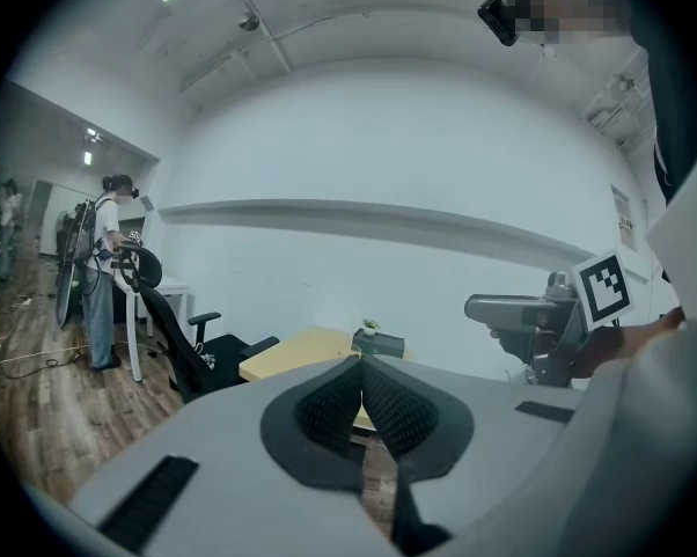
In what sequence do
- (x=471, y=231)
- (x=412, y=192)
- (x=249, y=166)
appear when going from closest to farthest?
(x=412, y=192), (x=471, y=231), (x=249, y=166)

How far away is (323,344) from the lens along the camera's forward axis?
826 millimetres

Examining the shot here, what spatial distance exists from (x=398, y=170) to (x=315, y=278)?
0.81 meters

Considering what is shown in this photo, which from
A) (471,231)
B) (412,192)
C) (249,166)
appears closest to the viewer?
(412,192)

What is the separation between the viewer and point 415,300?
970mm

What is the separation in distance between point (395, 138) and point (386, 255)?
2.389 feet

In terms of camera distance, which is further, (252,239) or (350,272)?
(252,239)

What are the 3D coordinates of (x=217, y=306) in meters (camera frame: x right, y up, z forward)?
(-1.115, -0.241, 1.289)

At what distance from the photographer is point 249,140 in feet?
3.68

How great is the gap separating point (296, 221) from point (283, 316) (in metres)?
0.66

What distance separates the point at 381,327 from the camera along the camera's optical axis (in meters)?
1.00

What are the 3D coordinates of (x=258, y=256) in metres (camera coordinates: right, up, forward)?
(-0.660, 0.159, 1.205)

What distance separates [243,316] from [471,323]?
156.7 cm

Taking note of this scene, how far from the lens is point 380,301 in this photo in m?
1.01

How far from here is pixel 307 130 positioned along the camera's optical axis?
1.00 metres

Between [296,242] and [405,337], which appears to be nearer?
[405,337]

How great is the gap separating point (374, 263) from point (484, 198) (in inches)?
28.66

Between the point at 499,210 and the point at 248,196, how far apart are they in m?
1.57

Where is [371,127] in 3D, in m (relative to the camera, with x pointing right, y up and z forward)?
(0.136, 0.960, 0.894)

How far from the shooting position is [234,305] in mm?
1243

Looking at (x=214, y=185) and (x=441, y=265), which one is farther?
(x=214, y=185)

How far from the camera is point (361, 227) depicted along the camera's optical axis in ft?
3.45

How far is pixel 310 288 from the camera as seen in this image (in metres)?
1.10
